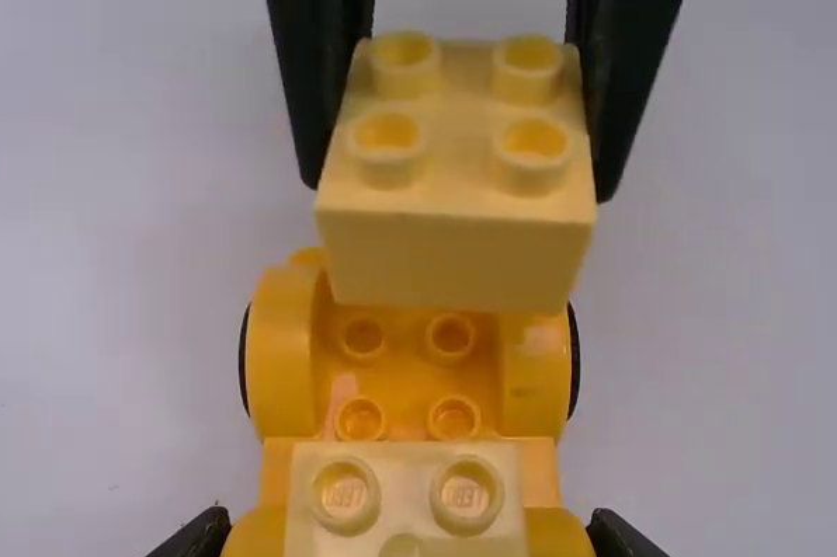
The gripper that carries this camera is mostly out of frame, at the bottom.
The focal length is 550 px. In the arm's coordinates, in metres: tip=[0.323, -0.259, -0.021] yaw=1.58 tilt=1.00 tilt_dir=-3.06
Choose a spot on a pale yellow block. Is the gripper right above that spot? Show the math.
Pale yellow block: at (455, 204)
Where the gripper would land: (403, 540)
Error right in the picture: about 0.013 m
Error up in the picture: about 0.025 m
Picture right, in the arm's axes = (cos(yaw), sin(yaw)) = (cos(1.58), sin(1.58)) = (-0.009, 1.000)
Picture up, in the arm's axes = (-sin(yaw), cos(yaw)) = (-1.000, -0.009)
Move = error right * picture right + error up * picture up = 0.013 * (-0.009, 1.000) + 0.025 * (-1.000, -0.009) = (-0.025, 0.013) m
New position = tip + move = (0.323, -0.259) + (-0.025, 0.013) = (0.298, -0.246) m
Distance to move = sqrt((-0.025)^2 + 0.013^2) = 0.028 m
Lined up (within 0.02 m)? 0.028 >= 0.02, so no
